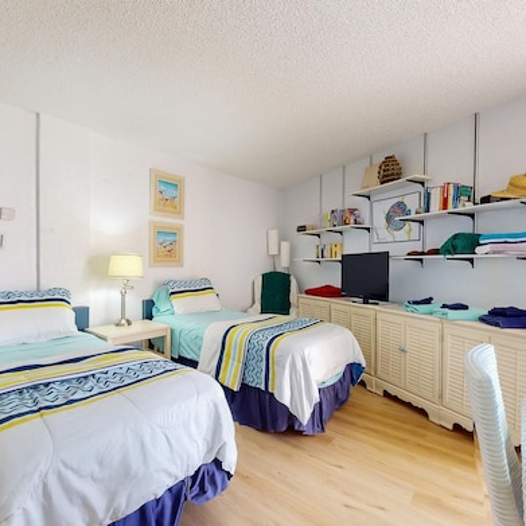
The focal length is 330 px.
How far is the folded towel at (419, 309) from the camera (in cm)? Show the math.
Edge pixels: (402, 307), (439, 307)
Actual size ≈ 30.9 cm
Size in the image = 439 - 402 = 37 px
Depth = focal length × actual size / size in the image = 330 × 30.9 / 37 = 275.6 cm
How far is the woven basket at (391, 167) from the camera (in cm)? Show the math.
Edge pixels: (390, 154), (390, 182)
Actual size ≈ 27.5 cm
Size in the image = 182 - 154 = 28 px
Depth = focal length × actual size / size in the image = 330 × 27.5 / 28 = 324.1 cm
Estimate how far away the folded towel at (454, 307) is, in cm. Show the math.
Edge pixels: (440, 307), (469, 307)
Actual size ≈ 22.9 cm
Size in the image = 469 - 440 = 29 px
Depth = focal length × actual size / size in the image = 330 × 22.9 / 29 = 260.6 cm
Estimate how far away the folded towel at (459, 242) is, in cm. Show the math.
Edge pixels: (440, 246), (479, 243)
Actual size ≈ 32.2 cm
Size in the image = √((479 - 440)² + (246 - 243)²) = 39 px
Depth = focal length × actual size / size in the image = 330 × 32.2 / 39 = 272.5 cm
